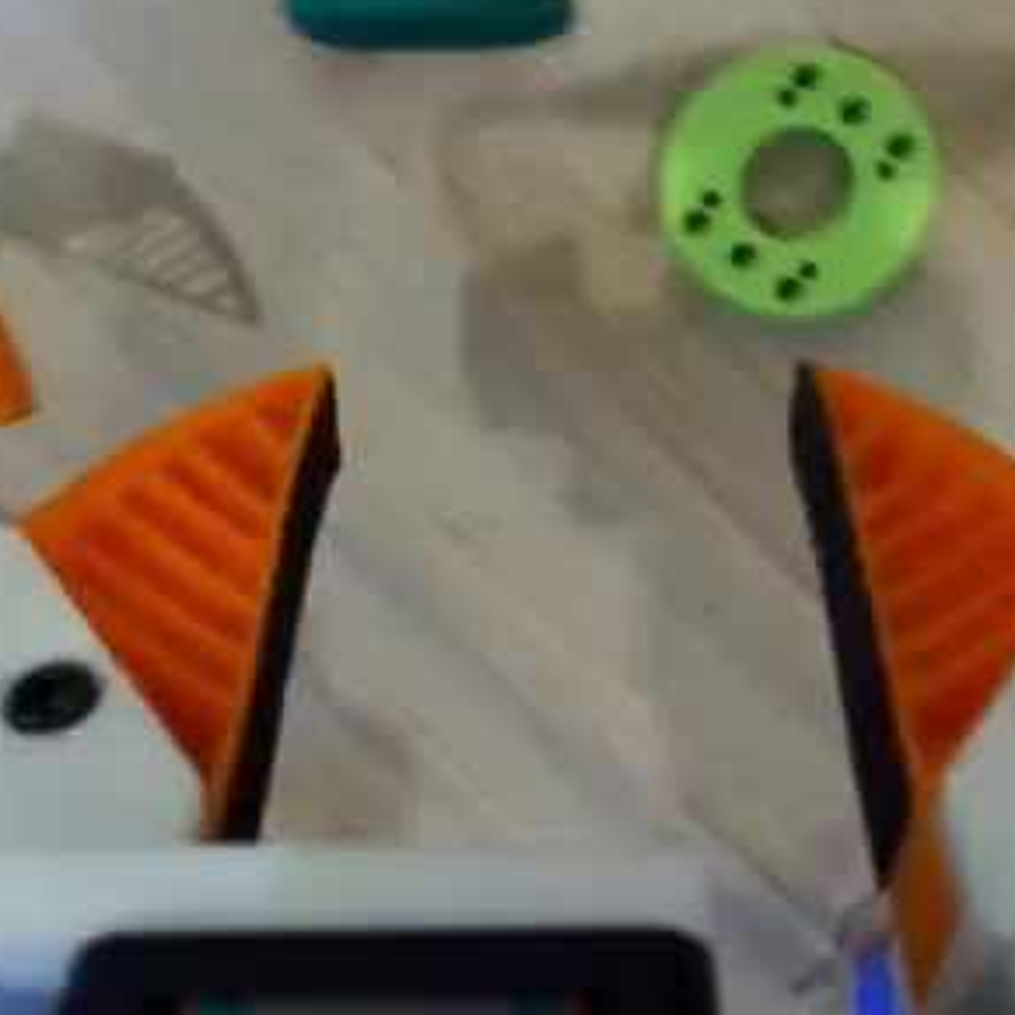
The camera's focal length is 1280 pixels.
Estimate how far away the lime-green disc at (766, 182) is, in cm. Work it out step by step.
Physical size ~ 8.9 cm
Edge pixels: (659, 182), (936, 182)
Size in the image = 936 - 659 = 277 px
Depth = focal length * physical size / size in the image = 1280 * 8.9 / 277 = 41.1 cm
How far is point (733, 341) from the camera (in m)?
0.445
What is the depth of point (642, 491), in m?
0.457
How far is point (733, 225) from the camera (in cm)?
41.8
